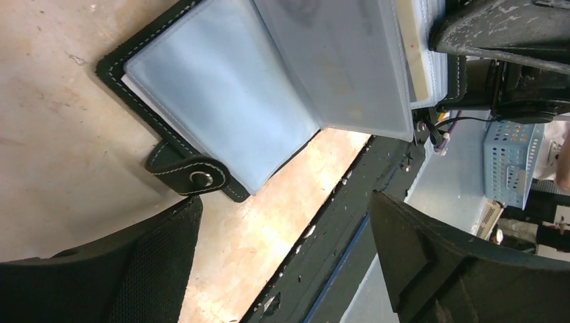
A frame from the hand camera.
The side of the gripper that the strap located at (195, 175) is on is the left.
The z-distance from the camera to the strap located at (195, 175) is 13 centimeters.
